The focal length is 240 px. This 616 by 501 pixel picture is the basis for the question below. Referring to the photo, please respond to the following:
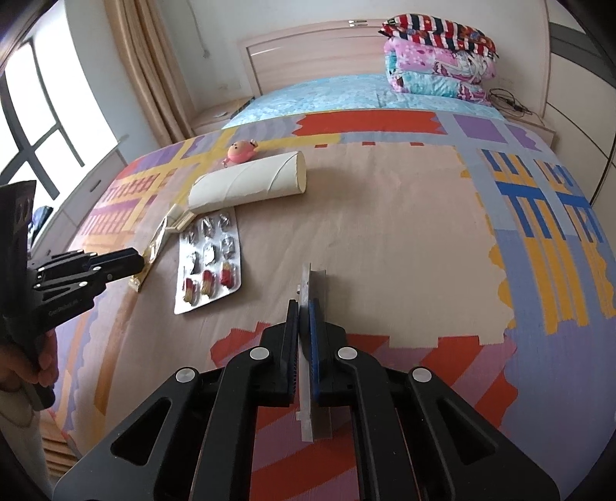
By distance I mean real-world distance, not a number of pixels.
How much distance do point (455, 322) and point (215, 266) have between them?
0.164 m

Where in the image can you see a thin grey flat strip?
(305, 379)

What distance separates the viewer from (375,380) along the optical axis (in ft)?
0.207

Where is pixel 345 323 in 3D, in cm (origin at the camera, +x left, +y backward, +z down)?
(-2.1, -12.5, 3.9)

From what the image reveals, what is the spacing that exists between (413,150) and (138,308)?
0.292 m

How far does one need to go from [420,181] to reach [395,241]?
0.068 metres

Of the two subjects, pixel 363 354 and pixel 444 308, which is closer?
pixel 363 354

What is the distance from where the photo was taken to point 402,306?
0.123 m

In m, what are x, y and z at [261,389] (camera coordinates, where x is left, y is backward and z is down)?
(0.014, -0.064, 0.043)

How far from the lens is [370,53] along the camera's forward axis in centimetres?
115.4

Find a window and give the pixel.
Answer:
(35, 135)

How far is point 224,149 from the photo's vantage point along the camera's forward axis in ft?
0.930

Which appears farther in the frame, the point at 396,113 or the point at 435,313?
the point at 396,113

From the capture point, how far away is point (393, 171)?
18.7cm

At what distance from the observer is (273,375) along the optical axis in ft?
0.233

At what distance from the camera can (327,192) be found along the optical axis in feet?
0.616

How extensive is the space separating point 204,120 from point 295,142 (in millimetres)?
1735

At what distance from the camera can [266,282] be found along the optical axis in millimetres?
151

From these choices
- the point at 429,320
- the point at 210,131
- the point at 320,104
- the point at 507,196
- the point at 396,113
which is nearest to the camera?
the point at 429,320
